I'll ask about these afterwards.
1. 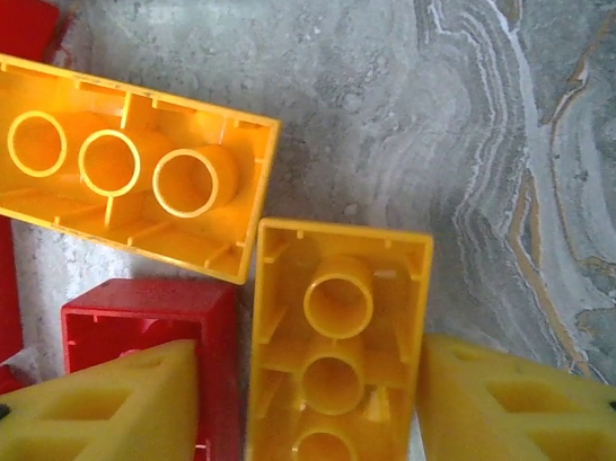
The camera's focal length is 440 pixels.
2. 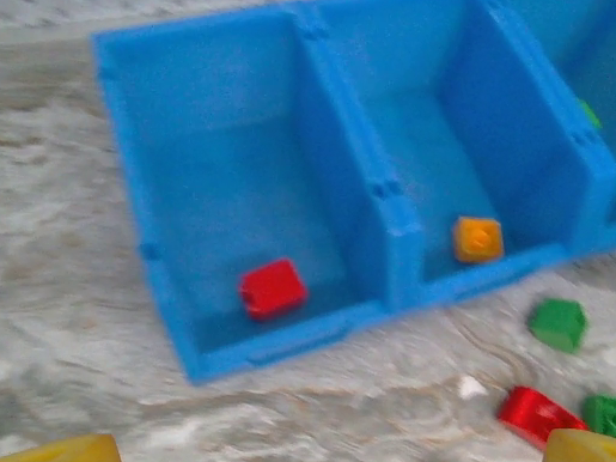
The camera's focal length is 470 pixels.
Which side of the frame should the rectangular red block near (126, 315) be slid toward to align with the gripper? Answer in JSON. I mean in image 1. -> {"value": "right"}
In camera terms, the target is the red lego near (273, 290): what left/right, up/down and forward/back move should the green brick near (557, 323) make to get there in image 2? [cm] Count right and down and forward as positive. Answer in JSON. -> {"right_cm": -22.3, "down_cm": -2.7, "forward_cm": -2.4}
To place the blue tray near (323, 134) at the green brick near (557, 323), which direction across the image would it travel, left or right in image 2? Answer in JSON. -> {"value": "right"}
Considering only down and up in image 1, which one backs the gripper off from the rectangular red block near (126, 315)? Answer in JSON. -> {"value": "down"}
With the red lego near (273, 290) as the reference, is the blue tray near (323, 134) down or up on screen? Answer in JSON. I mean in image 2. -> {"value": "up"}
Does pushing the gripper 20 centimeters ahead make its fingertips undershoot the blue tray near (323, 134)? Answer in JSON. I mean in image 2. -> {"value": true}
